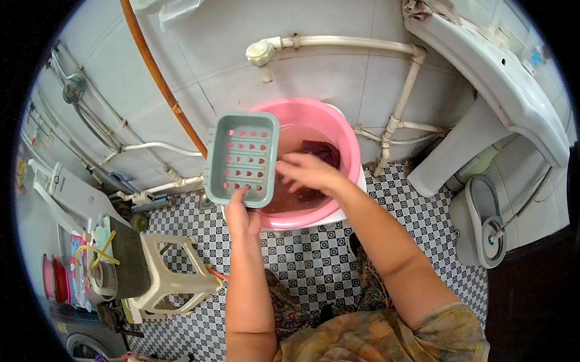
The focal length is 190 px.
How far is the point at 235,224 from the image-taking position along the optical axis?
0.29 meters

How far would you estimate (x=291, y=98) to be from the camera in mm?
471

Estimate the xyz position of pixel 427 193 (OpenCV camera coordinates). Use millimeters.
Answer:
(632, 26, 761)

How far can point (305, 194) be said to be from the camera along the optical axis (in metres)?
0.44

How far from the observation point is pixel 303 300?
2.226 ft

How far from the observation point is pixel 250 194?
378mm

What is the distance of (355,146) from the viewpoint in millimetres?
412

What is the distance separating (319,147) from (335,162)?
0.06 metres

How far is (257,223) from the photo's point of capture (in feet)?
1.05

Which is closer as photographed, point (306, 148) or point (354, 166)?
point (354, 166)

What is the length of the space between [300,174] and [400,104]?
42.7 cm

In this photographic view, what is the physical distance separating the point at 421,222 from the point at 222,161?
2.838 feet

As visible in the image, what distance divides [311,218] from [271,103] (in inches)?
13.28

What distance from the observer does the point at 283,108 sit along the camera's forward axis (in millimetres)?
505

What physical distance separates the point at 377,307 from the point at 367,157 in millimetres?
692

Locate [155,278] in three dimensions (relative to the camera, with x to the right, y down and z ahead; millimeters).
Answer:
(-463, 289, 408)

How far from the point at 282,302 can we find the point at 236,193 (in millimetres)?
257

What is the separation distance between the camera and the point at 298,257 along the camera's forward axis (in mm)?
748

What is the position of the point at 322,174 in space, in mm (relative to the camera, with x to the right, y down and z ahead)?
(37, -23, 306)
